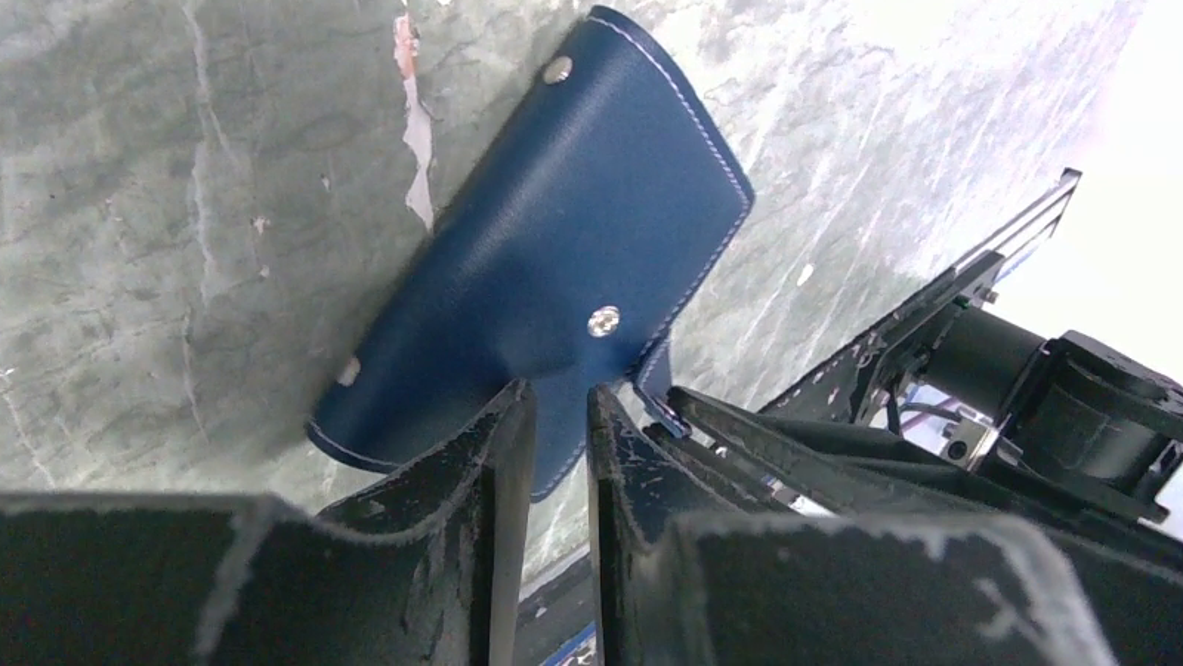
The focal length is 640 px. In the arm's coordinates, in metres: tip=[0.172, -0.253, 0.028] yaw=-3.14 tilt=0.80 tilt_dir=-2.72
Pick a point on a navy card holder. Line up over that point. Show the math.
Navy card holder: at (602, 206)
Going straight down, the gripper lands at: (543, 377)
Gap right in the image ≈ 0.017 m
Gap up in the image ≈ 0.040 m
Image right, in the arm's axes = (cos(yaw), sin(yaw)) = (cos(-3.14), sin(-3.14)) = (-1.000, -0.002)
Image up, in the arm's axes = (-sin(yaw), cos(yaw)) = (0.002, -1.000)
Move = gap right × image right + gap up × image up = 0.017 × (-1.000, -0.002) + 0.040 × (0.002, -1.000) = (-0.017, -0.040) m
Goal = tip + move = (0.172, -0.253) + (-0.017, -0.040) = (0.155, -0.293) m
Length of the move = √((-0.017)² + (-0.040)²) = 0.043 m
Already lined up (within 0.02 m)? 0.043 ≥ 0.02, so no
